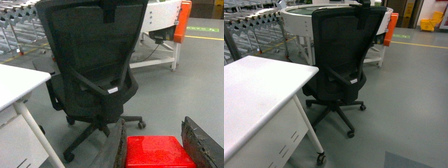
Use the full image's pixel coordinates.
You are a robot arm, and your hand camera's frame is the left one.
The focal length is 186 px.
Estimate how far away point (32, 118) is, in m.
0.81
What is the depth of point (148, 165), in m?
0.08
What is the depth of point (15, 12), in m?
2.02
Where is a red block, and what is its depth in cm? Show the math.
Pixel: (159, 163)
Opposite edges: (126, 164), (195, 164)
Apparent size = 195 − 126 = 69 px
Physical size ≈ 3.0 cm
Depth = focal length × physical size / apparent size = 186 × 3.0 / 69 = 8.1 cm
